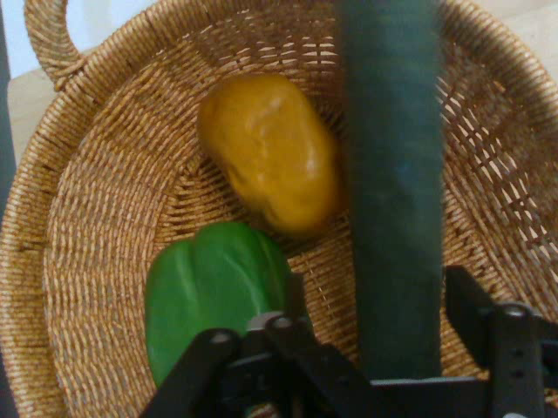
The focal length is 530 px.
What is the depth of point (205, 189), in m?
0.297
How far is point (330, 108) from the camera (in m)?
0.282
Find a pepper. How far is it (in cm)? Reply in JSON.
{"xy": [215, 279], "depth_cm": 22.5}
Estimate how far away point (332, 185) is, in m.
0.226
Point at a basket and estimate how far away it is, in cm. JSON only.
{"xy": [117, 182], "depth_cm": 27.8}
